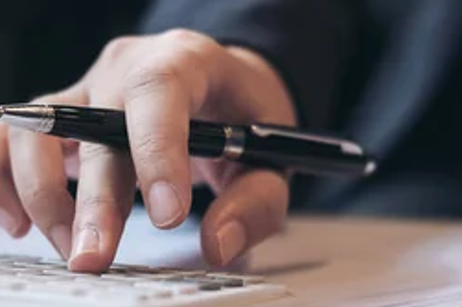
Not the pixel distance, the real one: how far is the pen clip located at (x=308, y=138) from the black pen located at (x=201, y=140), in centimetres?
Looks like 6.7 centimetres.
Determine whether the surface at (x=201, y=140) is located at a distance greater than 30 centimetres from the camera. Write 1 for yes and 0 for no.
1
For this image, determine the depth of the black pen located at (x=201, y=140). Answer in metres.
I'd say 0.619 metres.
